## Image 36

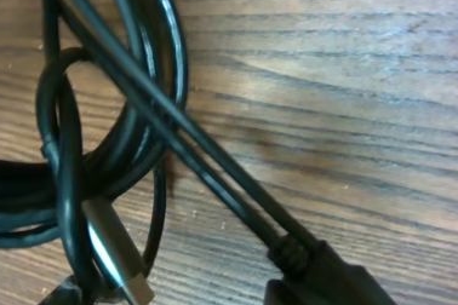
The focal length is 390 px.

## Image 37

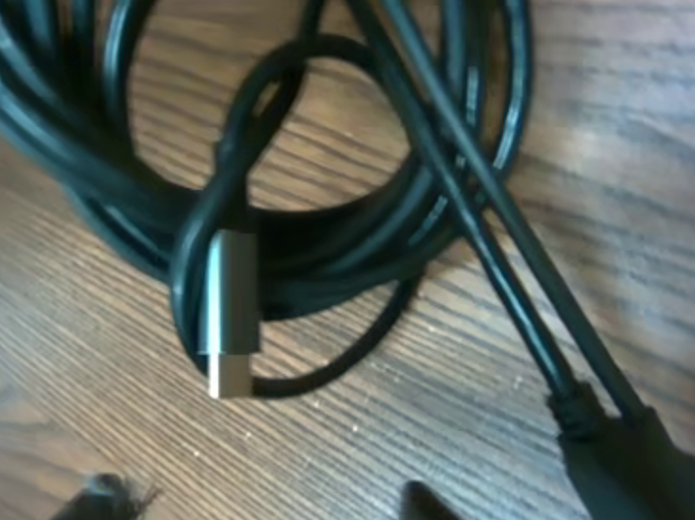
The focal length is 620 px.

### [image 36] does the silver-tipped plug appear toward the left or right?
left

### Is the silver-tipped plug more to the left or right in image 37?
left

